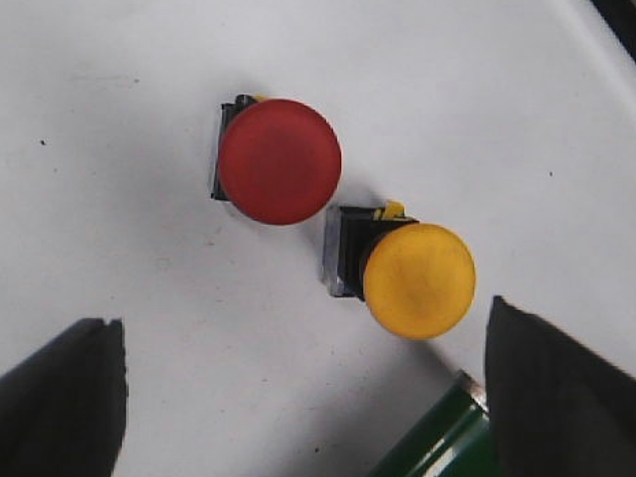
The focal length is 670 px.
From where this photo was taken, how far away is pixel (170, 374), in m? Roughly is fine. It's about 0.28 meters away.
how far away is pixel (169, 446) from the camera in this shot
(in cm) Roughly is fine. Maybe 28 centimeters.
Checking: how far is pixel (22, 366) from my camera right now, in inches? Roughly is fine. Close to 4 inches.
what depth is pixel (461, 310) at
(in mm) The camera is 226 millimeters from pixel (461, 310).
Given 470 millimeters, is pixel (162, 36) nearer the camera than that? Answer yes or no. Yes
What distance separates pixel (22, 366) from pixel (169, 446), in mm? 200 millimeters
